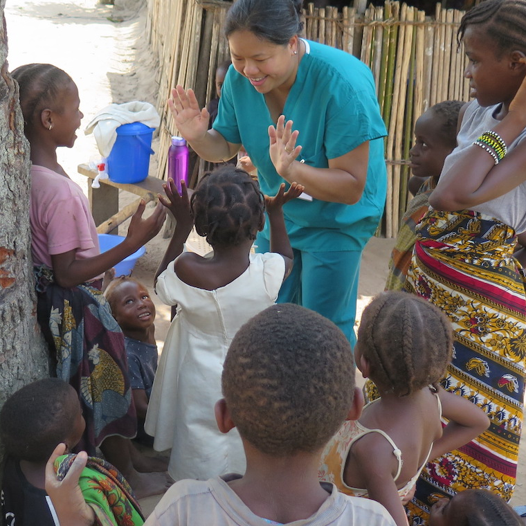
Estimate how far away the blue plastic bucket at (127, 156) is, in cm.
435.2
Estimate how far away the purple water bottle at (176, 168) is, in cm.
464.8
